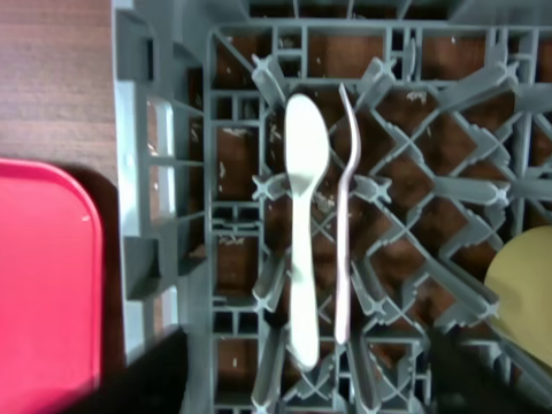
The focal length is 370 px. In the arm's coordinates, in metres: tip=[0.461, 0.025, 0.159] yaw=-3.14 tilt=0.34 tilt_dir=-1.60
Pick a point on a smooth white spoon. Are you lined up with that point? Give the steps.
Smooth white spoon: pixel (307, 139)
Spot straight below the gripper: (306, 253)
Offset right in the picture ≈ 0.000 m
Offset up in the picture ≈ 0.061 m
Picture right, in the arm's axes = (cos(yaw), sin(yaw)) = (cos(-3.14), sin(-3.14)) = (-1.000, -0.002)
Picture up, in the arm's axes = (-sin(yaw), cos(yaw)) = (0.002, -1.000)
Move = offset right × picture right + offset up × picture up = 0.000 × (-1.000, -0.002) + 0.061 × (0.002, -1.000) = (0.000, -0.061) m
Goal = tip + move = (0.461, 0.025) + (0.000, -0.061) = (0.461, -0.036) m
Length of the move = √(0.000² + (-0.061)²) = 0.061 m
Lined up (within 0.02 m)? 0.061 ≥ 0.02, so no
